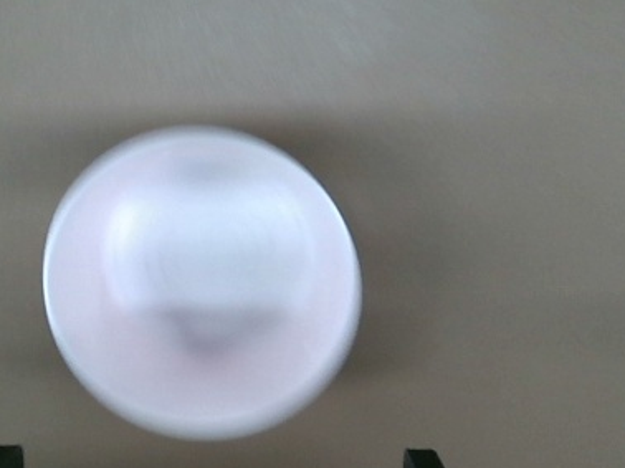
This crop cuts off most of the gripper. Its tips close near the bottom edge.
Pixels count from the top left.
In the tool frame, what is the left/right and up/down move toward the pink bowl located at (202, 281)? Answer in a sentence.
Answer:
Aligning the claw with the pink bowl located at (202, 281) in the gripper's own frame takes 13 mm left and 24 mm up.
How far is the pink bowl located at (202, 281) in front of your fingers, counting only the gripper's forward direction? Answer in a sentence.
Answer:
The forward offset of the pink bowl located at (202, 281) from the gripper's fingertips along the gripper's pointing direction is 119 mm.
